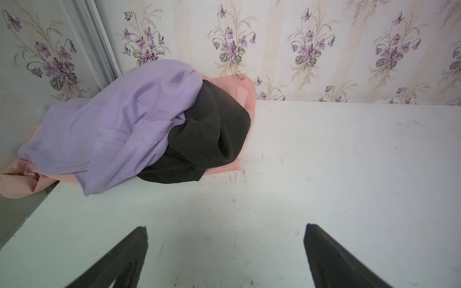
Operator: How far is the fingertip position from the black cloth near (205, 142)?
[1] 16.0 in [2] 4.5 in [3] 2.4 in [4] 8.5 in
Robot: [2] 4.5 in
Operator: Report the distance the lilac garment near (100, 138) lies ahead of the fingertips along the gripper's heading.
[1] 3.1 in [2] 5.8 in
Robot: [2] 5.8 in
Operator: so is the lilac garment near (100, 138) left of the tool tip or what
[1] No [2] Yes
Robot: [2] Yes
